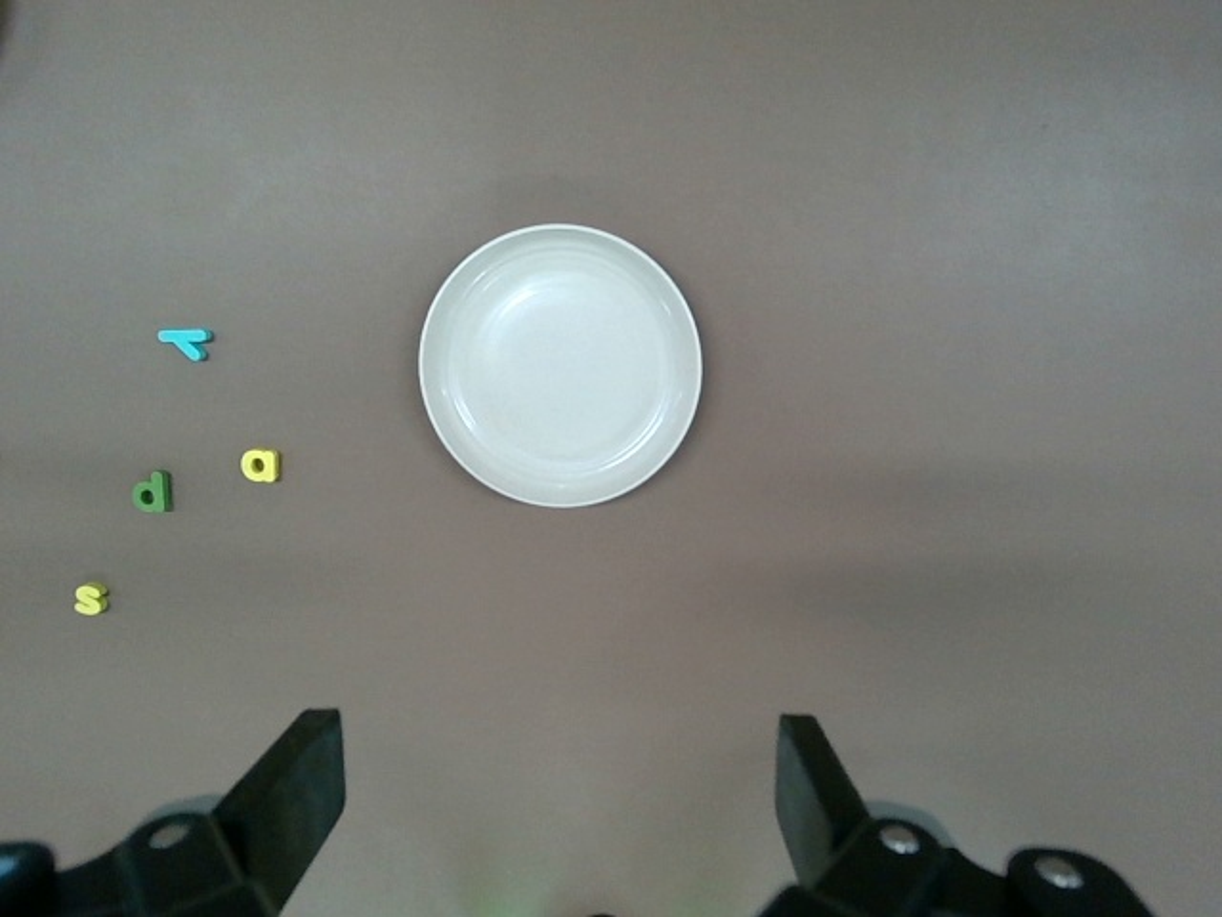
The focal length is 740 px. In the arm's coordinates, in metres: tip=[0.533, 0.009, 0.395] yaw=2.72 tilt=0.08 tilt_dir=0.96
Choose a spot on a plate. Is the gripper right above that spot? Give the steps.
Plate: at (558, 342)
Where the gripper would land: (603, 439)
Gap right in the picture ≈ -0.031 m
Gap up in the picture ≈ 0.072 m
Picture right, in the arm's axes = (cos(yaw), sin(yaw)) = (cos(2.72), sin(2.72)) = (-0.912, 0.409)
Picture up, in the arm's axes = (-sin(yaw), cos(yaw)) = (-0.409, -0.912)
Move = gap right × picture right + gap up × picture up = -0.031 × (-0.912, 0.409) + 0.072 × (-0.409, -0.912) = (-0.001, -0.078) m
Goal = tip + move = (0.533, 0.009) + (-0.001, -0.078) = (0.532, -0.069) m
Length of the move = √((-0.001)² + (-0.078)²) = 0.078 m
Lined up (within 0.02 m)? 0.078 ≥ 0.02, so no
